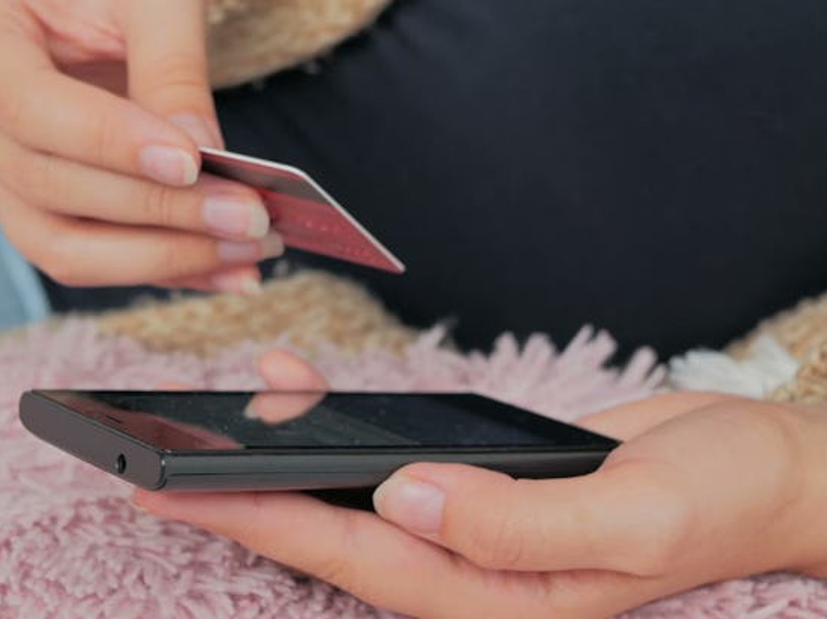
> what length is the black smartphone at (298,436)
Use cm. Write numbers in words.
Twelve centimetres
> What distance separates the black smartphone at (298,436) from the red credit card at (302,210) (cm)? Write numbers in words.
Eight centimetres
